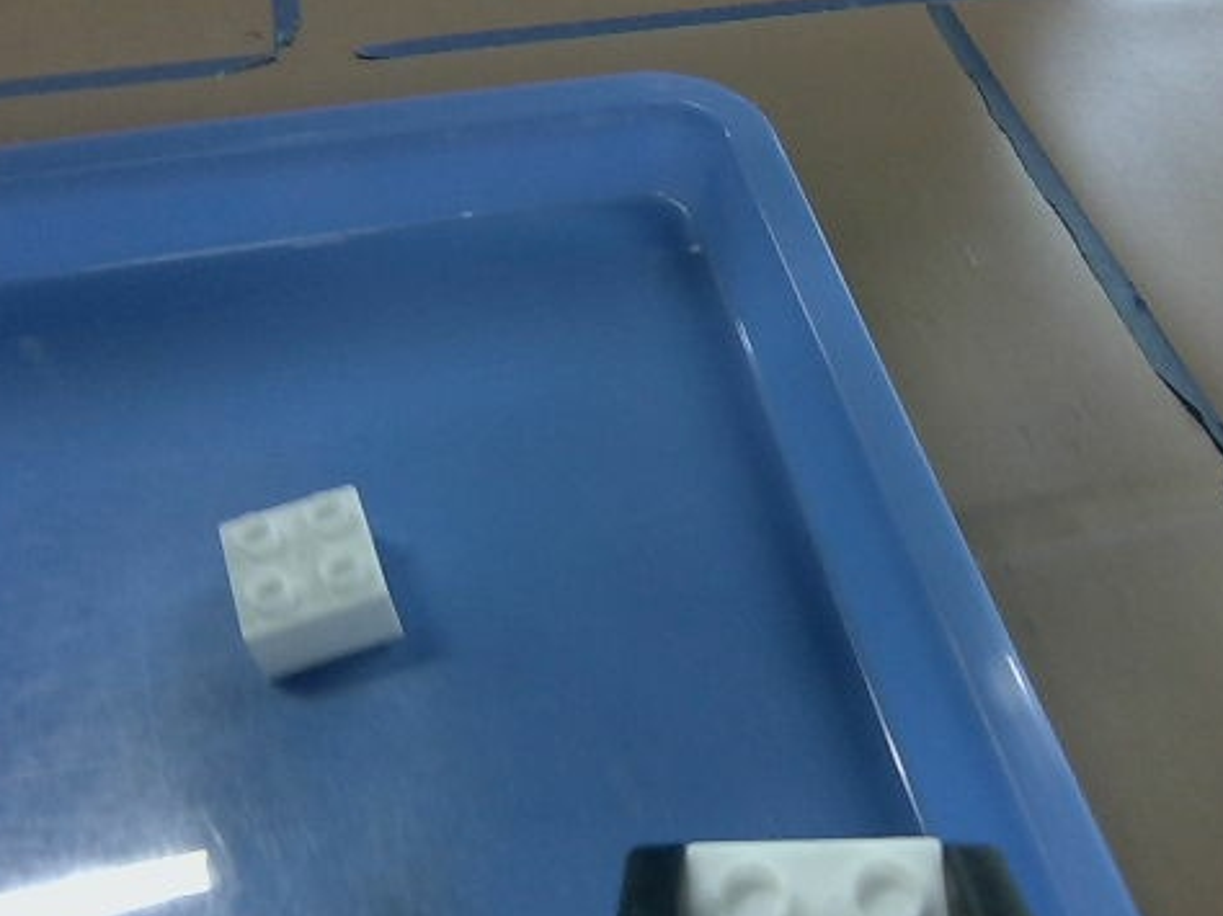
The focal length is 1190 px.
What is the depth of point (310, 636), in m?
0.268
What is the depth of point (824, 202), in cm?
38.8
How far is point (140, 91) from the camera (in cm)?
40.8
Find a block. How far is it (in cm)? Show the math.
Location: (303, 571)
Opposite edges: (281, 506), (330, 658)
Apparent size = √((330 − 281)² + (658 − 506)²) = 160 px
Actual size ≈ 3.7 cm
Depth = focal length × actual size ÷ apparent size = 1190 × 3.7 ÷ 160 = 27.5 cm
